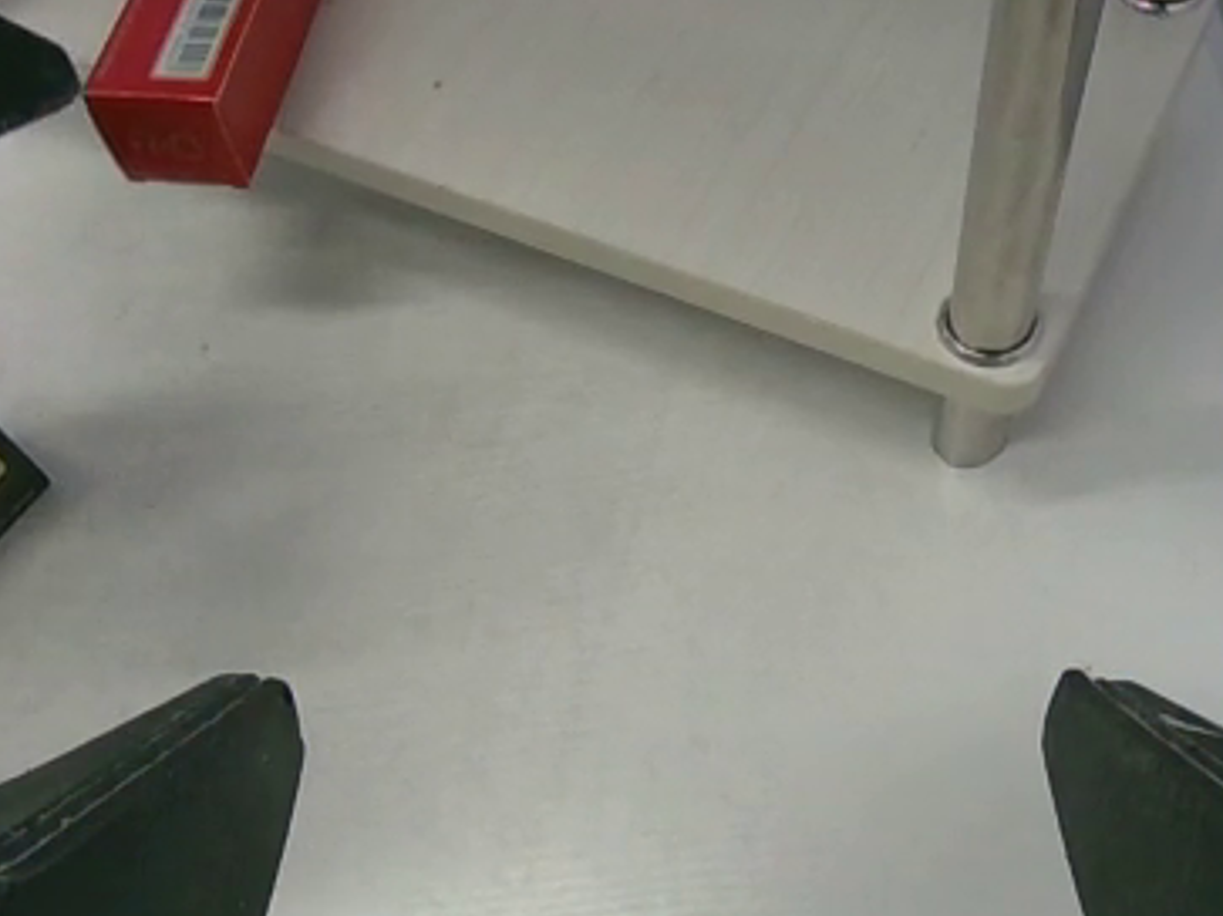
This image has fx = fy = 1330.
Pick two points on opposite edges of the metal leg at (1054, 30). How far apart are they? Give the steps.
True size ≈ 2.3 cm
Endpoints: (990, 21), (1094, 36)
Size in pixels = √((1094 − 990)² + (36 − 21)²) = 105 px
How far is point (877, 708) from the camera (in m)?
0.41
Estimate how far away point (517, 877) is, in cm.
39.6
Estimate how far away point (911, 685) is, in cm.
41.3
